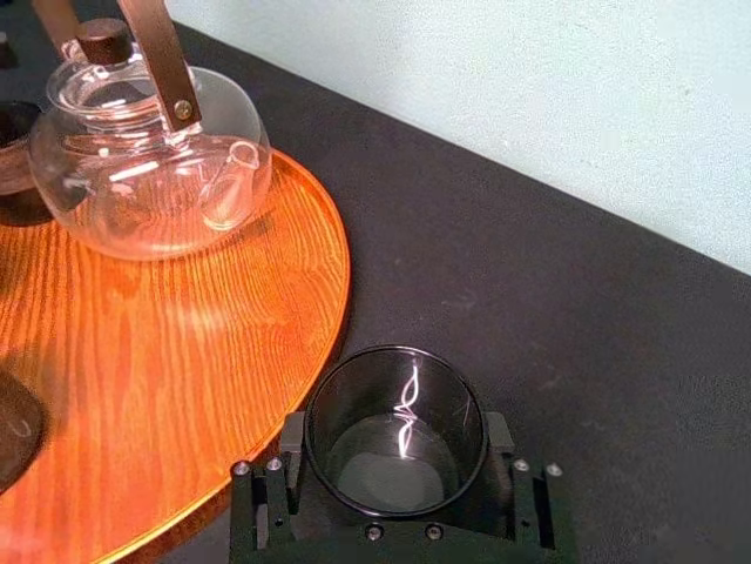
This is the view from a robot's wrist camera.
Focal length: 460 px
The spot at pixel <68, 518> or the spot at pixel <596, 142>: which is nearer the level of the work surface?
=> The spot at pixel <68, 518>.
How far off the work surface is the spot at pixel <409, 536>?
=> About 9.7cm.
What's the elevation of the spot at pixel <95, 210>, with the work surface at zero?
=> About 4.8cm.
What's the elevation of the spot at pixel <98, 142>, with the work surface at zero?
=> About 8.1cm.
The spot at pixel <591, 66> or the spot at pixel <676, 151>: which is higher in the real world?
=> The spot at pixel <591, 66>.
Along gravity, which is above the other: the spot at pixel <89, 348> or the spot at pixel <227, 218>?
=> The spot at pixel <227, 218>.
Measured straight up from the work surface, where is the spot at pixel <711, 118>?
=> About 7.9cm.
